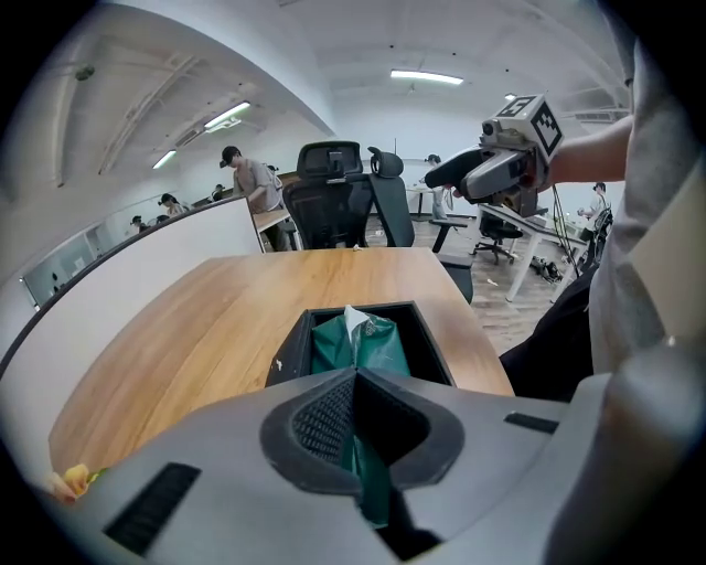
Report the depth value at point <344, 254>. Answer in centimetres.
54.9 centimetres
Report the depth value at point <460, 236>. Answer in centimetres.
281.5 centimetres
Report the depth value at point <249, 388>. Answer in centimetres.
19.2 centimetres
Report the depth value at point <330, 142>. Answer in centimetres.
61.1 centimetres
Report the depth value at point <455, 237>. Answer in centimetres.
276.5 centimetres
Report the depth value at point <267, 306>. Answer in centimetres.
34.7 centimetres
